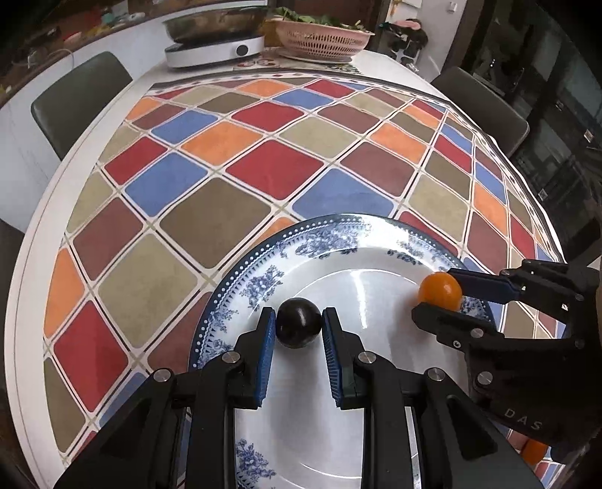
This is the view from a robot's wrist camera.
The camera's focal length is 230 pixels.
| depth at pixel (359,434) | 10 cm. |
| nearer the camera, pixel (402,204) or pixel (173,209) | Pixel (173,209). |
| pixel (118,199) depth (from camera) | 17 cm. |
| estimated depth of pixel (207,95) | 27 cm. |
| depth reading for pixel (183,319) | 13 cm. |
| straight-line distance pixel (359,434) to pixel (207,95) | 43 cm. |
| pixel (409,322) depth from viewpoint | 14 cm. |
